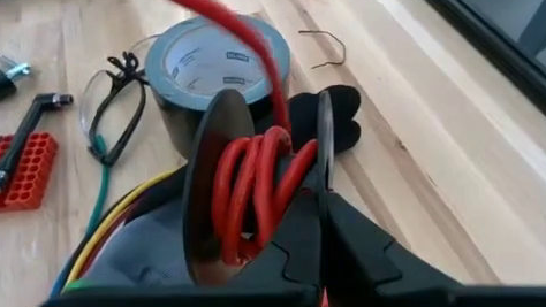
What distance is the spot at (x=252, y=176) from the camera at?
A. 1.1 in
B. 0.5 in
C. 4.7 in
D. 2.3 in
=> C. 4.7 in
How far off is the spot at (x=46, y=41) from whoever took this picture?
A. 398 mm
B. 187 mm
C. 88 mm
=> A. 398 mm
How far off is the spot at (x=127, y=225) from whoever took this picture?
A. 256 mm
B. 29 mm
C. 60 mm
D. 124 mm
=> A. 256 mm
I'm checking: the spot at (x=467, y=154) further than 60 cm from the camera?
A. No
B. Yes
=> A. No
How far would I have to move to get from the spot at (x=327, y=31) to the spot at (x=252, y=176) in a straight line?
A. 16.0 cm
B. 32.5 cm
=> B. 32.5 cm
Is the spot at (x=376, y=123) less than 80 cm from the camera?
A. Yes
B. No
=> A. Yes
